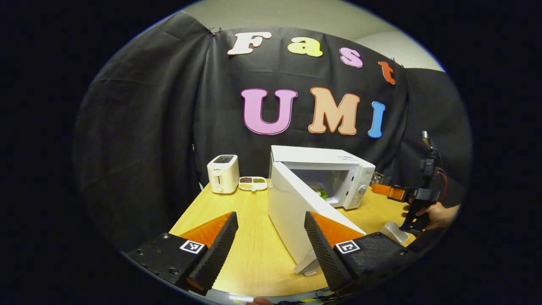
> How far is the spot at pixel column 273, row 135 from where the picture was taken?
Relative to the camera, the spot at pixel column 273, row 135 sits at a depth of 768 mm.
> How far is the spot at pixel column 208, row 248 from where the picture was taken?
Relative to the camera, the spot at pixel column 208, row 248 sits at a depth of 68 mm.
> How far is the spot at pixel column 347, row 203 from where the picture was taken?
Relative to the camera, the spot at pixel column 347, row 203 sits at a depth of 481 mm.
